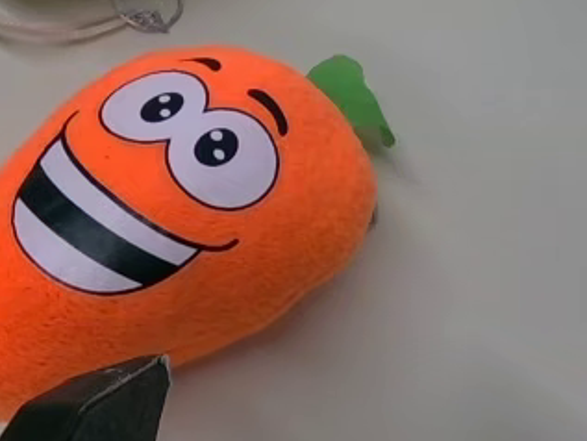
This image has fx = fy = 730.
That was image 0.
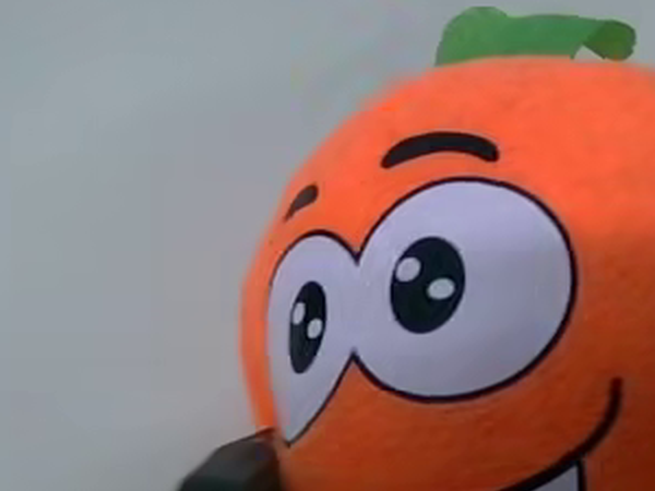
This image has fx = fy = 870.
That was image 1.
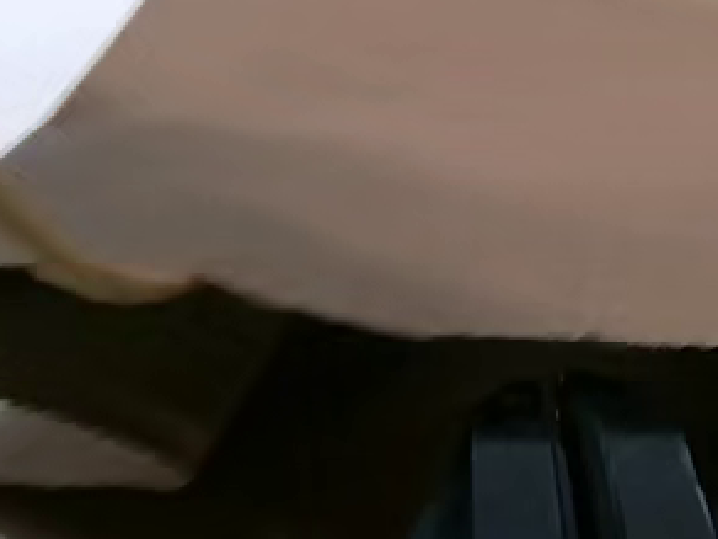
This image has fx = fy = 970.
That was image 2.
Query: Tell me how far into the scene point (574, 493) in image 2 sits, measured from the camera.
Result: Approximately 7.3cm
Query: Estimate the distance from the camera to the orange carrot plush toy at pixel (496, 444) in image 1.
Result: Approximately 7.0cm
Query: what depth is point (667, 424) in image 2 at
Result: Approximately 7.7cm
